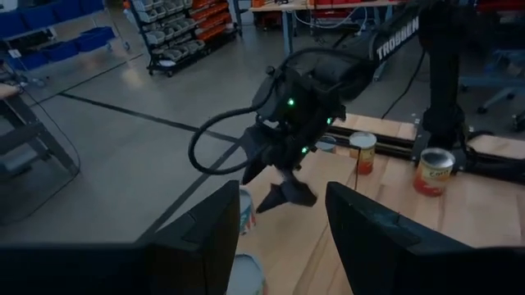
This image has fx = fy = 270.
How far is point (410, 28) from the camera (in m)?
0.407
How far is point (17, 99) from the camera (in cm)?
199.0
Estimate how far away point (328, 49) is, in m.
0.411
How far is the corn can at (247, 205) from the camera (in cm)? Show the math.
Physical size ≈ 7.4 cm
Endpoints: (247, 190), (247, 232)
Apparent size = 232 - 190 = 42 px
Depth = focal length × physical size / apparent size = 270 × 7.4 / 42 = 47.6 cm
